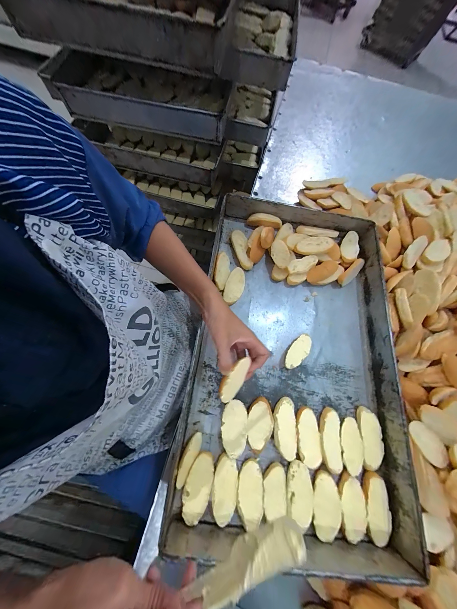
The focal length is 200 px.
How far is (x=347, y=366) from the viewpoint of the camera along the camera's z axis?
1.369ft

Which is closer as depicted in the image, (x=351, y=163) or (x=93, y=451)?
(x=93, y=451)

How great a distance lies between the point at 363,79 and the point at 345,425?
1181mm

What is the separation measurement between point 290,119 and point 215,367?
838 millimetres

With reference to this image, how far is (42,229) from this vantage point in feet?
0.483

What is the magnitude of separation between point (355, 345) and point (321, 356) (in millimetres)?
84

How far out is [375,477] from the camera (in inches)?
13.45

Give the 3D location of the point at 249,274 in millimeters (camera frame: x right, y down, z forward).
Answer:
(50, -70, 473)

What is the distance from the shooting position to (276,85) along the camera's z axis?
1.467ft

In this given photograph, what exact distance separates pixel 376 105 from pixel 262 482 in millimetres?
1192

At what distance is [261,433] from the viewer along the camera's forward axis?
351 millimetres

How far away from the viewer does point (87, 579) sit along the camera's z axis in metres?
0.175

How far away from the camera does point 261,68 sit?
422mm

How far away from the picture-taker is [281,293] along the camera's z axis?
46.4 centimetres

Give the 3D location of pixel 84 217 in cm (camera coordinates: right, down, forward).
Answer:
(-12.0, -7.2, 16.8)

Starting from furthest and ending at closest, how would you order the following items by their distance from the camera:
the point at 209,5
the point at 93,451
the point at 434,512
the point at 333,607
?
the point at 209,5, the point at 434,512, the point at 333,607, the point at 93,451

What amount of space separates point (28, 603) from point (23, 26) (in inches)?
29.56

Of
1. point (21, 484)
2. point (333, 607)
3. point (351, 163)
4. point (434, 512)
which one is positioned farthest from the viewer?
point (351, 163)

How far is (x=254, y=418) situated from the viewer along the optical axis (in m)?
0.354

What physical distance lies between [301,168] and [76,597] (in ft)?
2.811

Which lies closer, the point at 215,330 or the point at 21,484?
the point at 21,484

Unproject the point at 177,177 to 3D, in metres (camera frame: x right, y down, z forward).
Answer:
(-0.142, -0.354, 0.567)

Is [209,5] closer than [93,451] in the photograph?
No
